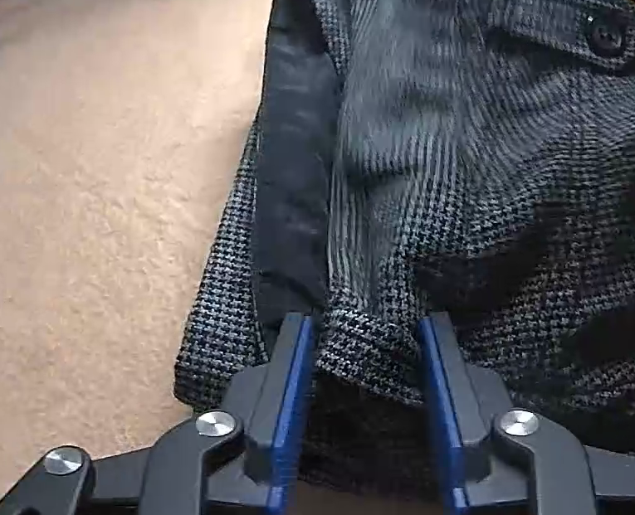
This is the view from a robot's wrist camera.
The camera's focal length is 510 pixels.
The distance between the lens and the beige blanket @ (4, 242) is 18.1 centimeters.
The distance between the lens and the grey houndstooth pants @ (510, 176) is 12.5 centimeters.
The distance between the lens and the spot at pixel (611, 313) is 11.2 centimeters.
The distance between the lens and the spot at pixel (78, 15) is 28.8 centimeters.
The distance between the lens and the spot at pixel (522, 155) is 12.7 centimeters.
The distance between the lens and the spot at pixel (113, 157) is 20.8 centimeters.
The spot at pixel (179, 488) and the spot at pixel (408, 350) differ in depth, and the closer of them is the spot at pixel (179, 488).
